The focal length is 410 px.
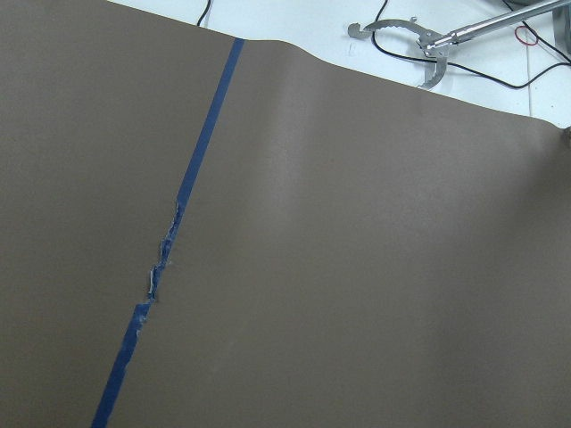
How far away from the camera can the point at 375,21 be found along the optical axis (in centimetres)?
60.9

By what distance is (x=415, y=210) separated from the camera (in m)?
0.386

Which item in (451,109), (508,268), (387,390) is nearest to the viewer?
(387,390)

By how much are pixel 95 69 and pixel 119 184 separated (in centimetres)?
12.8

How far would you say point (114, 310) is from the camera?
31.2 centimetres

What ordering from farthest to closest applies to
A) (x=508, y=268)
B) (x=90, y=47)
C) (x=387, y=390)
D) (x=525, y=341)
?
(x=90, y=47)
(x=508, y=268)
(x=525, y=341)
(x=387, y=390)

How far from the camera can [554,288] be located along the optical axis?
0.375 m

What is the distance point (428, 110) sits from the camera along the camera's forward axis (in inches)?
17.20

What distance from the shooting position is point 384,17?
63.6 cm

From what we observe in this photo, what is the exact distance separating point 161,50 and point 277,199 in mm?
197

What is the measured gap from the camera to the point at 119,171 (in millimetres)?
357

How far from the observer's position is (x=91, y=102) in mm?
380

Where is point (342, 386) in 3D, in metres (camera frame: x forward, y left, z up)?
(0.315, -0.043, -0.129)

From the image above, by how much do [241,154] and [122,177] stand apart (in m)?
0.105

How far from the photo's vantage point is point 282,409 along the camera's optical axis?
302 mm

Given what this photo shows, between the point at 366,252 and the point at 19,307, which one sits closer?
the point at 19,307

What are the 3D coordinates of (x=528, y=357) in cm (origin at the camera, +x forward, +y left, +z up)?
(34.6, -20.3, -11.8)

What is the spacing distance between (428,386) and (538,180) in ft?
0.800

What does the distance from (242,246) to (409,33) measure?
18.46 inches

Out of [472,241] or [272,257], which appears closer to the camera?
[272,257]

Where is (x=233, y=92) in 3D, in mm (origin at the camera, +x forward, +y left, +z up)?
(409, 52, 122)

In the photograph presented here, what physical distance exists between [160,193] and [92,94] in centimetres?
12.1

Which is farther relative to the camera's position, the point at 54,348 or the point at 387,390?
the point at 387,390
